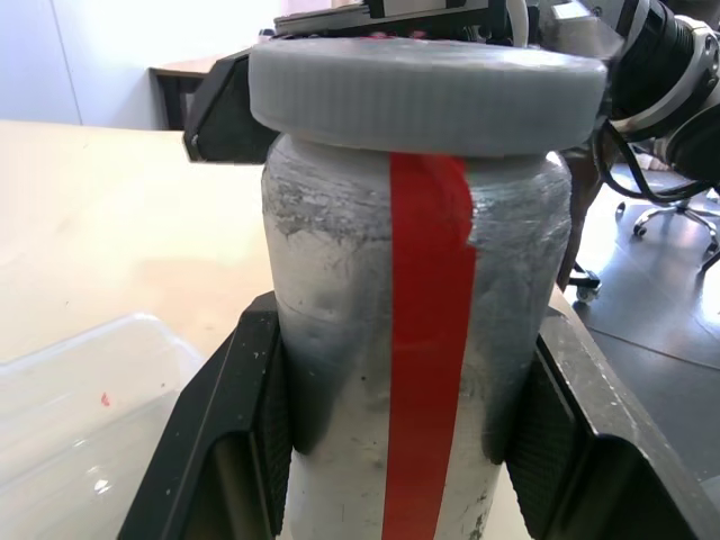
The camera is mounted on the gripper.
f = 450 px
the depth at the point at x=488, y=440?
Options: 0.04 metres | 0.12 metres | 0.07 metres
0.07 metres
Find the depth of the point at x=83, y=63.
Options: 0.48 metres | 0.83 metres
0.83 metres
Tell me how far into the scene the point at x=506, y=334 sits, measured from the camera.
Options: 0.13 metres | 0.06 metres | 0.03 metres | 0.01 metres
0.06 metres
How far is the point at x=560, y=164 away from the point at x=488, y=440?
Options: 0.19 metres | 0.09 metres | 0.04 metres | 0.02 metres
0.04 metres
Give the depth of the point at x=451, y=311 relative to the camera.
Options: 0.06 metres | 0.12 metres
0.06 metres
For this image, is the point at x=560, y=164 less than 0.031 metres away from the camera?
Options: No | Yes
No
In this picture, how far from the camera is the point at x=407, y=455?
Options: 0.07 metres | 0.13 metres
0.07 metres
